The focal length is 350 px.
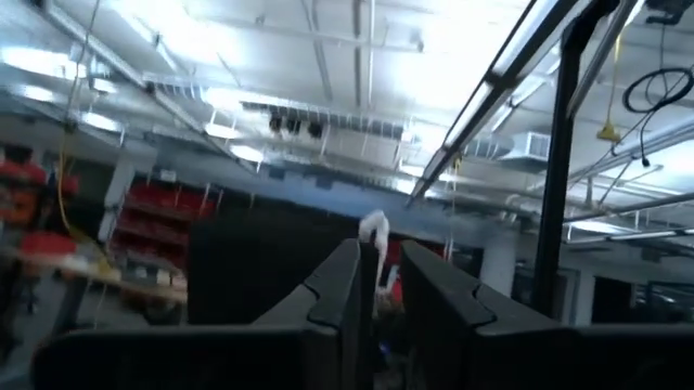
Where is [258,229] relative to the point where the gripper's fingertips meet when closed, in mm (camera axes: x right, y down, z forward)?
(-131, 22, 359)

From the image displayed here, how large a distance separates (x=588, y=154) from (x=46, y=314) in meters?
5.475

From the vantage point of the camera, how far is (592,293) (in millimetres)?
4827

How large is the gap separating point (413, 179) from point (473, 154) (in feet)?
3.341

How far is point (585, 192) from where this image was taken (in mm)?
4109

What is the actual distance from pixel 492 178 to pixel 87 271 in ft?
13.157

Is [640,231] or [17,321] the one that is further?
[640,231]

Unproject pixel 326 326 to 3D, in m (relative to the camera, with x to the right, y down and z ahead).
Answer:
(-0.004, 0.021, 0.058)

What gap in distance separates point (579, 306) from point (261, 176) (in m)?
4.855

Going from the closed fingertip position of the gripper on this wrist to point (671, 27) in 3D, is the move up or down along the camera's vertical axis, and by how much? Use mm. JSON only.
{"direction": "up", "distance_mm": 1033}

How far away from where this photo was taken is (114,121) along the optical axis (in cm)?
462.6

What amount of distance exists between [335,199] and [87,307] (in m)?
3.121

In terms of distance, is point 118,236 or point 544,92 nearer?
point 544,92

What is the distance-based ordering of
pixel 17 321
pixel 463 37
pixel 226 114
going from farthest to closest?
pixel 226 114
pixel 17 321
pixel 463 37

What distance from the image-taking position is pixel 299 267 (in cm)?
44.0

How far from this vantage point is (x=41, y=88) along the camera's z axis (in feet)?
13.479

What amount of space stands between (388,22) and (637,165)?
295.3 centimetres

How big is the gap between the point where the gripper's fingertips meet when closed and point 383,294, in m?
2.916

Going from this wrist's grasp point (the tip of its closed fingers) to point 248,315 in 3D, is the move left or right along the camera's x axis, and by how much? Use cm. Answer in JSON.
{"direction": "left", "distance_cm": 13.3}

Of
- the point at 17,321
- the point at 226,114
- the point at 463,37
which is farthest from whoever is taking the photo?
the point at 226,114

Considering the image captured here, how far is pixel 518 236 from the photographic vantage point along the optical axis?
5.130m

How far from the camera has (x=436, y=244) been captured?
5.137 meters

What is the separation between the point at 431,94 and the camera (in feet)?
10.385

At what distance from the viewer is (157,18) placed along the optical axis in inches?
117.89

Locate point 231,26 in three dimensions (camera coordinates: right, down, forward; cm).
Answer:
(-98.2, -142.9, 290.0)

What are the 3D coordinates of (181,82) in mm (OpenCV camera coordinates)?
(-1827, -1255, 3794)

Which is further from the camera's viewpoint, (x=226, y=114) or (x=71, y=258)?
(x=226, y=114)
